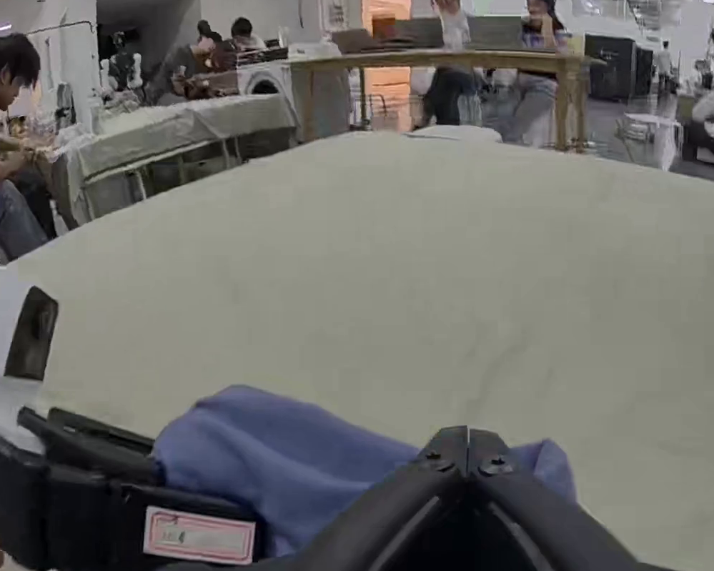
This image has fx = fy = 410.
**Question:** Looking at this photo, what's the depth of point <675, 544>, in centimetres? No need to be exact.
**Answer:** 14 centimetres

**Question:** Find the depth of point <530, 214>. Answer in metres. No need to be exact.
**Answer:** 0.55 metres

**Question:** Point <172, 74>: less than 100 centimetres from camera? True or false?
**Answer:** false

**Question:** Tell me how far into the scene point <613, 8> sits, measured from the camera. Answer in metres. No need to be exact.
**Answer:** 5.34 metres

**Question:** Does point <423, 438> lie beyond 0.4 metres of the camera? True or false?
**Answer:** false

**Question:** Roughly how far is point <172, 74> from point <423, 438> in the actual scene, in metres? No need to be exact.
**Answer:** 3.99 metres

